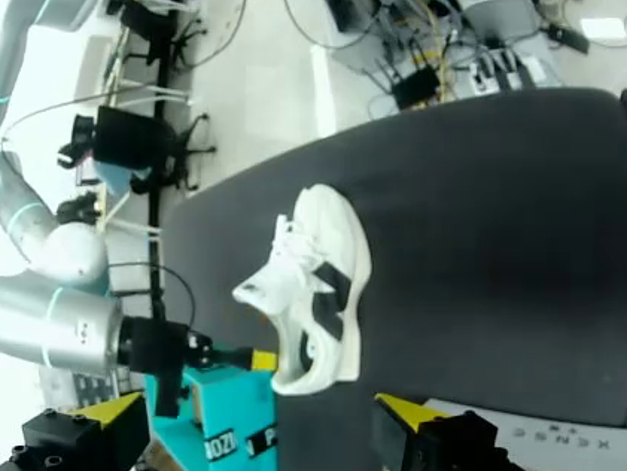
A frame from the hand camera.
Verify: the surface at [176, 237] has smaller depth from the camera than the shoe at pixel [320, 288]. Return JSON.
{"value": false}

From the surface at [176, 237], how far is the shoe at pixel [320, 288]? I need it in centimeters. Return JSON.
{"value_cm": 67.2}

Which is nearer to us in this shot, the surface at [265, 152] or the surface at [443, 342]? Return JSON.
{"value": "surface at [443, 342]"}

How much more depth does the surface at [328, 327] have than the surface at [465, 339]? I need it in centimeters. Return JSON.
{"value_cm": 6.4}

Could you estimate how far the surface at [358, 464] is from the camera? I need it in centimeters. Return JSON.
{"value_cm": 40.3}

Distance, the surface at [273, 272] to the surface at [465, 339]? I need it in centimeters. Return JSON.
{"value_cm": 25.3}

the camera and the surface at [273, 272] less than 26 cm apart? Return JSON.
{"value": false}

